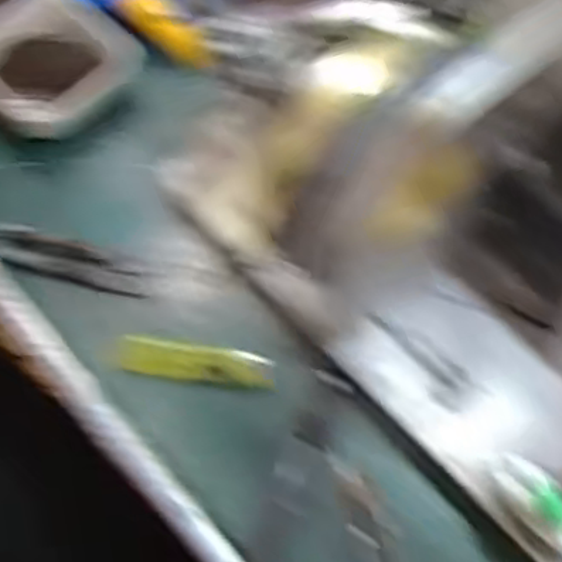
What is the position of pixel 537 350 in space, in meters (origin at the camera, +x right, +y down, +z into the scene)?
(0.137, 0.037, 0.476)

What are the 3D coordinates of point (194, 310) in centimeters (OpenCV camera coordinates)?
(-4.9, 1.7, 50.7)

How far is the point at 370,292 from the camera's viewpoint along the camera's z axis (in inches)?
18.99

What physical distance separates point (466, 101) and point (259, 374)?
0.713ft

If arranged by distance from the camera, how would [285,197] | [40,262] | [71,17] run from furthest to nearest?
[71,17], [40,262], [285,197]

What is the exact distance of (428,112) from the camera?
1.054ft

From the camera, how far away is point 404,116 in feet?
1.06

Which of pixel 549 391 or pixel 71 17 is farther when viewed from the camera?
pixel 71 17

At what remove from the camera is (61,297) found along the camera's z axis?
510mm

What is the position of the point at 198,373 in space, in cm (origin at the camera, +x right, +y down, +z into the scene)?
(-4.4, 4.9, 48.7)

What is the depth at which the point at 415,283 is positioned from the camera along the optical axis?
497 millimetres

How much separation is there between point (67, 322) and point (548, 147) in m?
0.28

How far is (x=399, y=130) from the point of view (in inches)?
12.75

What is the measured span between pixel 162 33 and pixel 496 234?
20.7 centimetres

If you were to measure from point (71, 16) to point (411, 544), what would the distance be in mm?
377

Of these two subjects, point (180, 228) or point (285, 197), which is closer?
point (285, 197)

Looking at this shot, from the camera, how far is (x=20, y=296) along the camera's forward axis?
1.666 feet

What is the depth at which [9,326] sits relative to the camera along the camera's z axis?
0.50 metres

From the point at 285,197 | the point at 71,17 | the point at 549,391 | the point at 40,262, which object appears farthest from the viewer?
the point at 71,17

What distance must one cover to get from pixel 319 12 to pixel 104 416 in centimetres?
23.9

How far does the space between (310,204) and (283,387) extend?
0.18 meters

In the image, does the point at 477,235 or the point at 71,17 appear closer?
the point at 477,235

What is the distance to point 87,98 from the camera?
1.763ft
